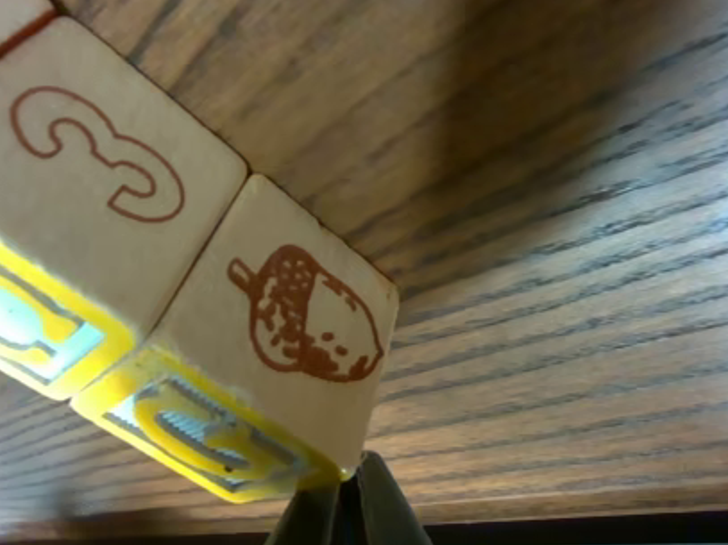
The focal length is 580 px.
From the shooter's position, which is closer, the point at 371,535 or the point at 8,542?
the point at 371,535

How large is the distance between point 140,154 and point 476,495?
0.358 feet

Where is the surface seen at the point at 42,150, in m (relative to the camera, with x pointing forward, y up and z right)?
(0.063, 0.014, -0.036)

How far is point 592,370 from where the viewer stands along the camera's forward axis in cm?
9.5

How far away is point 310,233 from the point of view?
0.083m

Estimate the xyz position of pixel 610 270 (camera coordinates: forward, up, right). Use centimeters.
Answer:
(7.9, 0.0, 3.3)

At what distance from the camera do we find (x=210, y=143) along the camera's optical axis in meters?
0.078

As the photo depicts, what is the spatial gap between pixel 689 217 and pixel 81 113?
74 millimetres

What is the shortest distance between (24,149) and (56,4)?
22 millimetres

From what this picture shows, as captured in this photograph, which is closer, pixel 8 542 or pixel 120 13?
pixel 120 13

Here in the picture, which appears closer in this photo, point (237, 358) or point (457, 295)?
point (237, 358)

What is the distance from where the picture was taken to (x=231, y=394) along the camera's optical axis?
0.068 meters

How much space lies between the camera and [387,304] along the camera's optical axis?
8.8 cm

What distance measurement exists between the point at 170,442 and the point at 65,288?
0.029 meters

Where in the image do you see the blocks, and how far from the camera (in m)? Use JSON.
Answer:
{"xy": [118, 183], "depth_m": 0.068}

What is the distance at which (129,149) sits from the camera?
0.230ft

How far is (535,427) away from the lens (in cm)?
11.1

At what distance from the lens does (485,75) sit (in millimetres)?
64
